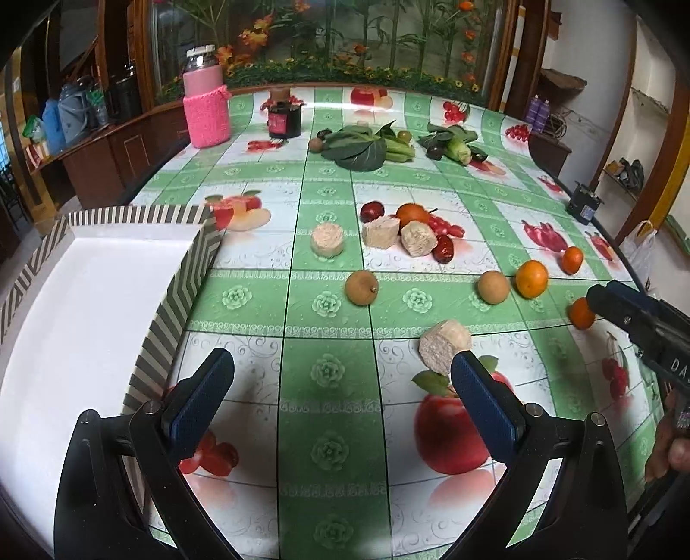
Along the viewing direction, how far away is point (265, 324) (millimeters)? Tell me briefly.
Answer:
Seen from the camera, point (265, 324) lies at a depth of 175 mm.
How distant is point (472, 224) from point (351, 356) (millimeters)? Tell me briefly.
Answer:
The 3D distance between point (351, 356) and point (472, 224) comes to 209 mm.
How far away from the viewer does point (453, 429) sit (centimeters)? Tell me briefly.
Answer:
In this image, the depth of point (453, 429) is roughly 13.2 cm.
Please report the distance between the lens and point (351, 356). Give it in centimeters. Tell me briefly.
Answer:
The z-distance from the camera to point (351, 356) is 16.3 cm.
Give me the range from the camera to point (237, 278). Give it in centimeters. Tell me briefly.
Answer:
Point (237, 278) sits 20.0 cm from the camera.
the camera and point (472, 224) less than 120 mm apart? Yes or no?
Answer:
no
